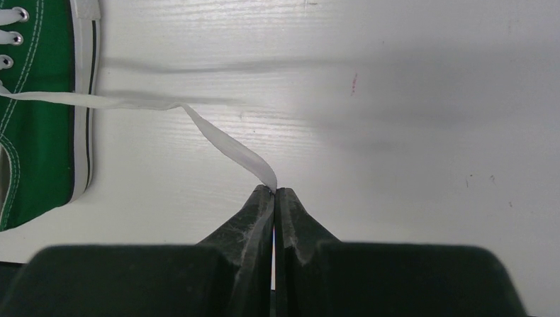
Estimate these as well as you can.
The 3D distance between pixel 403,40 and pixel 476,206 comes to 15 cm.
Looking at pixel 91,238 and pixel 476,206, the camera sits closer to pixel 476,206.
The camera is separated from pixel 194,130 by 27 cm.
The z-distance from the camera to pixel 105,234 is 33 cm.
The depth gap between pixel 198,166 and the farther pixel 101,237 is 5 cm.
The camera's distance to pixel 403,40 comes out to 22 cm.
